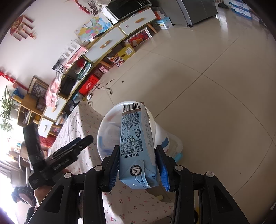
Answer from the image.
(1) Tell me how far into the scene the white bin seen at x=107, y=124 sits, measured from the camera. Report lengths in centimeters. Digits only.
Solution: 32.5
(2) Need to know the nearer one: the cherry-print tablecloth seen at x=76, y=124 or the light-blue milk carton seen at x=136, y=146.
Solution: light-blue milk carton
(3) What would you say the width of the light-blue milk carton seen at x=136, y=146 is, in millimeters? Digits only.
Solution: 38
